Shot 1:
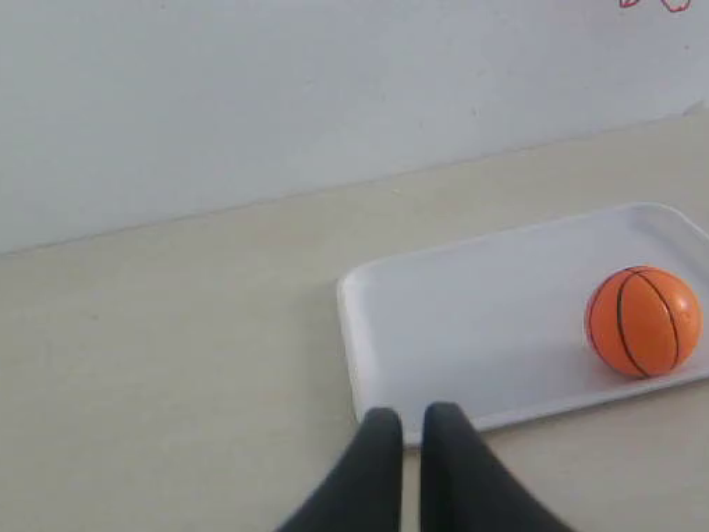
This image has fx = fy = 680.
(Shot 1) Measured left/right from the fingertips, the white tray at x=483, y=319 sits 4.6 cm to the right.
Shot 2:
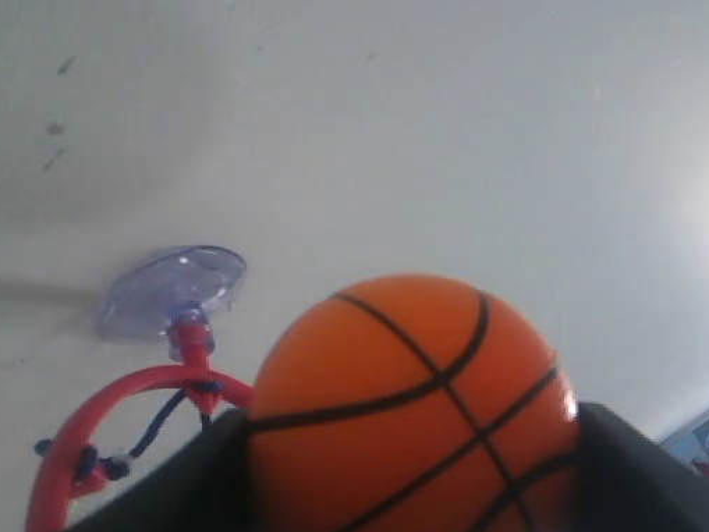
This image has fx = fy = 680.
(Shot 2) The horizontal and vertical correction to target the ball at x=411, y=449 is 0.2 cm to the left and 2.3 cm up.
